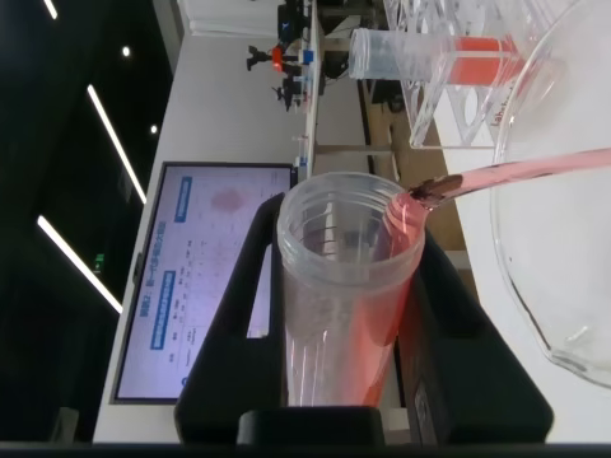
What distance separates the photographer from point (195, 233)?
10.462 feet

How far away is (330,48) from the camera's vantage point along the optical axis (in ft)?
8.099

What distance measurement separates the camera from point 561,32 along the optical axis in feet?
0.801

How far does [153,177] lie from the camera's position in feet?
12.104

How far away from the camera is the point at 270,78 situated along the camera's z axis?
4.463 meters

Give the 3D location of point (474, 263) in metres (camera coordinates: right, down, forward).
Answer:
(0.147, 0.030, 0.359)

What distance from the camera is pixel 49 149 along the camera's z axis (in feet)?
12.854

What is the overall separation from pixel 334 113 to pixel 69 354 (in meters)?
3.745

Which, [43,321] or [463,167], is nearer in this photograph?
[463,167]

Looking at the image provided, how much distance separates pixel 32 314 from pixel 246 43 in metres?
3.599

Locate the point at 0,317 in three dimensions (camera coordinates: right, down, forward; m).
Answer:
(-2.579, 0.747, 3.419)

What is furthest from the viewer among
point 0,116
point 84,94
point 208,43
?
point 208,43

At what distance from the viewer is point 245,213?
330.2 centimetres

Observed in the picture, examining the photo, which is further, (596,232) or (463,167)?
(463,167)

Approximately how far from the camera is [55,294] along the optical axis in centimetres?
399.8

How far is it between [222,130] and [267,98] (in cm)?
63.0

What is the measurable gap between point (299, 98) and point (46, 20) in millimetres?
2720

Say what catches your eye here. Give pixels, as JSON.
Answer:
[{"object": "thin red stream", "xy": [588, 162]}]
